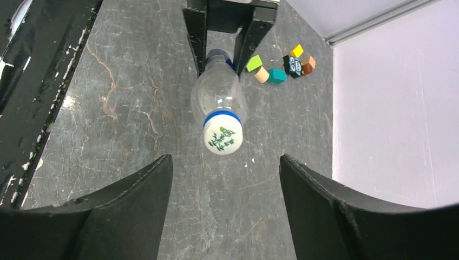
1. I need the approach-axis distance from the fingertips to the white cap at pixel (223, 137). I need it in centimetres. Digits only.
2.5
2. How much more must the gripper move forward for its fingers to be level with the bottle at pixel (220, 78) in centimetres? Digits only.
10.4
3. Within 3.4 cm, is the end effector aimed at the bottle at pixel (220, 78)?
yes
4. Where is the white cap at pixel (223, 137) left-right relative to the gripper fingers, and how far in centimetres?
0.2 to the left
